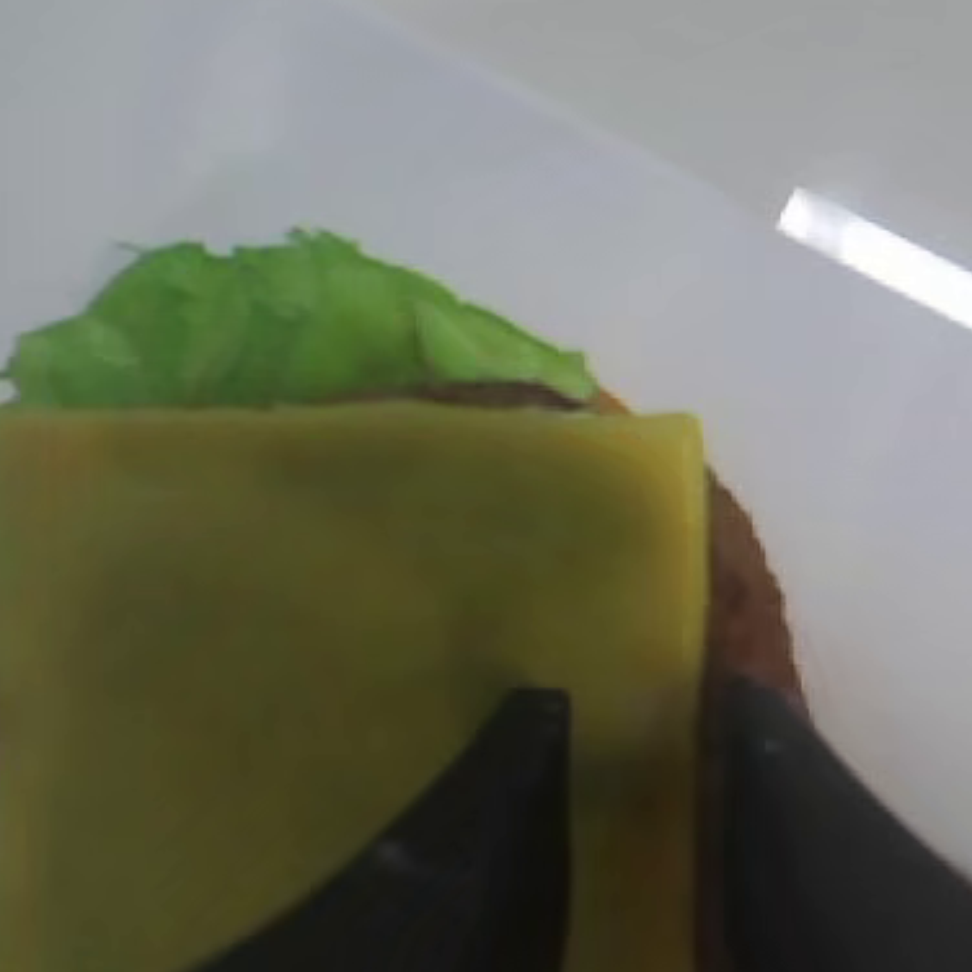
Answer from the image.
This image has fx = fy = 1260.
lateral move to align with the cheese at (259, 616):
4.2 cm to the left
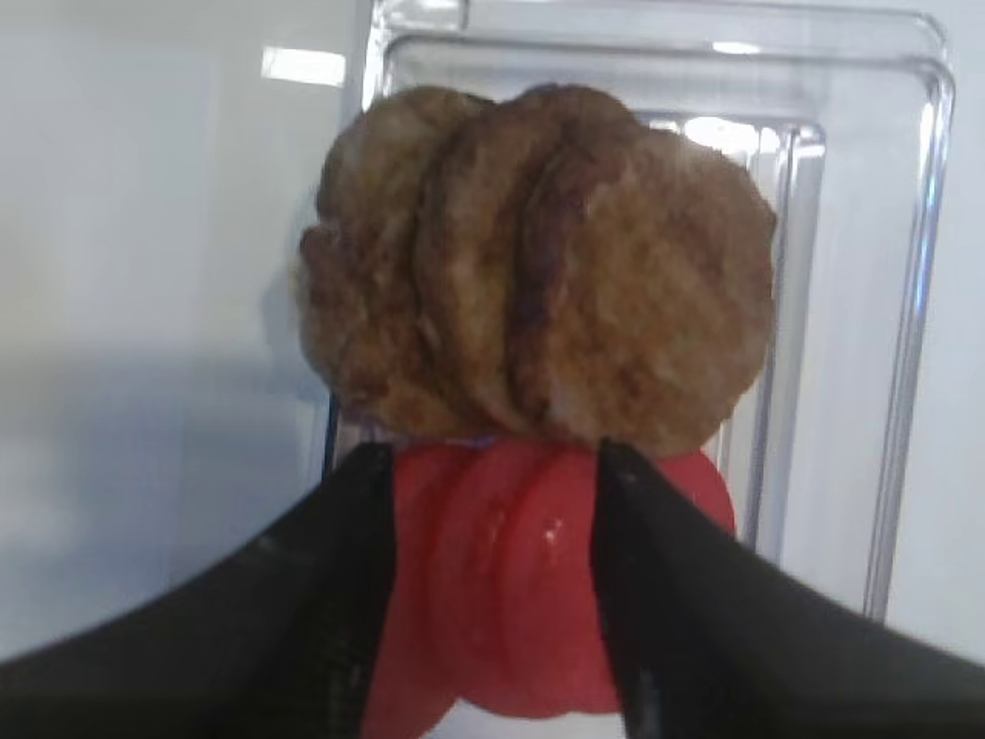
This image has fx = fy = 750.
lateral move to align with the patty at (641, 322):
3.6 cm to the right
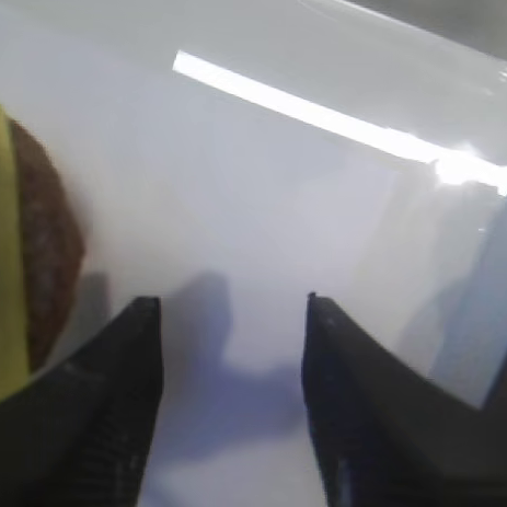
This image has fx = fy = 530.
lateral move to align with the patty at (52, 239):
4.8 cm to the left
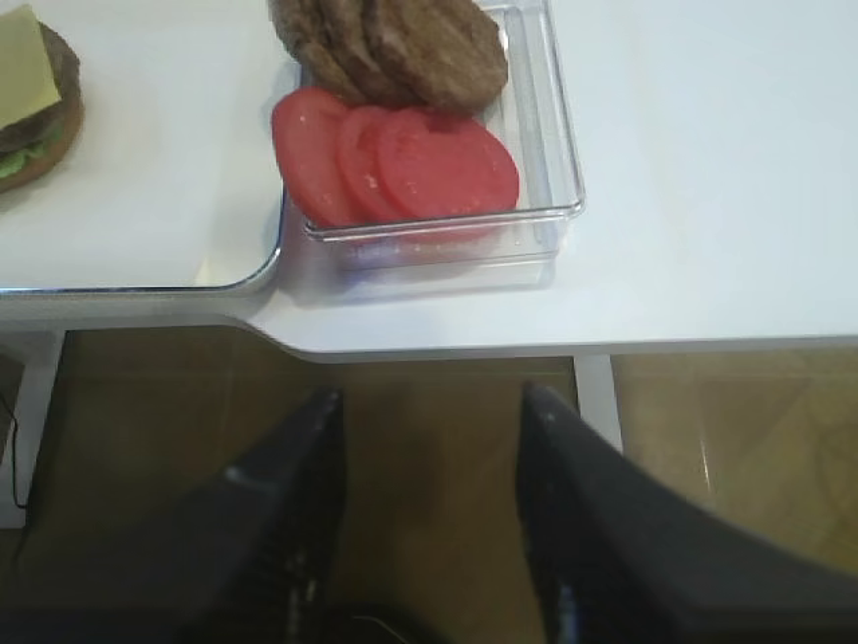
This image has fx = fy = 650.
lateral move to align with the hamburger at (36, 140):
21.4 cm to the left
